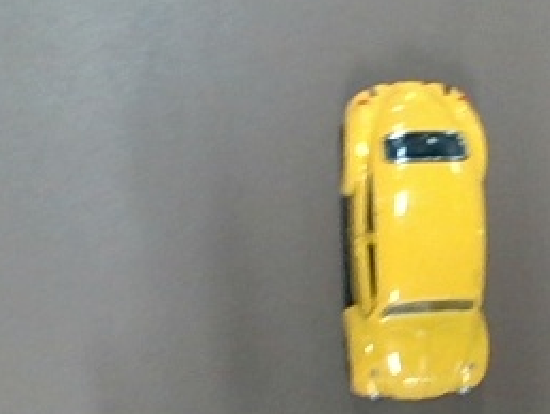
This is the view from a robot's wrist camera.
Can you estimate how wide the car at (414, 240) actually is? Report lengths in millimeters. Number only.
48
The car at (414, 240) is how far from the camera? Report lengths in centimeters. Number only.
26.2
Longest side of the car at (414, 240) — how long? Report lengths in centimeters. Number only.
10.8
